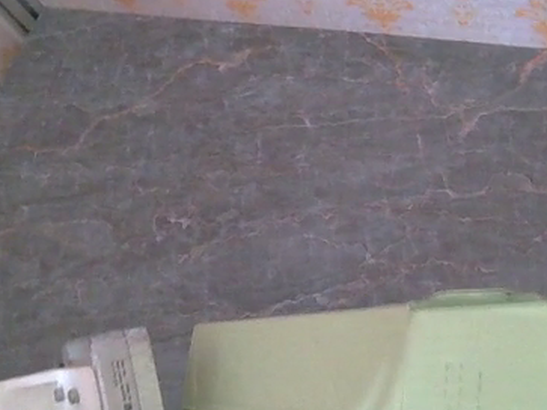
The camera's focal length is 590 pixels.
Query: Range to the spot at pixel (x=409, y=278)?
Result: approximately 42.8cm
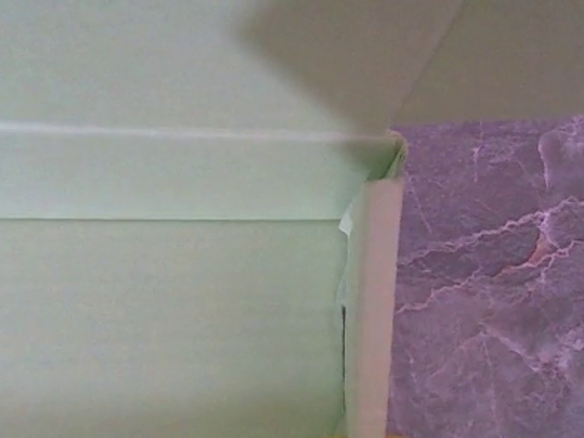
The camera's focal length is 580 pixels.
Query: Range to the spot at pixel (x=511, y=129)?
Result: approximately 13.9cm
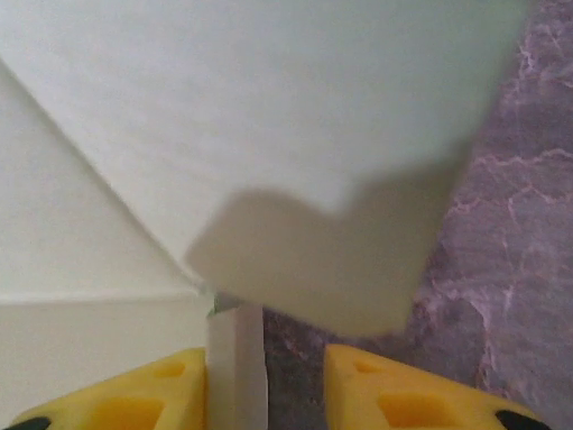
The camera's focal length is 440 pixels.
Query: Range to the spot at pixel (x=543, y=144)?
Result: approximately 10.8cm
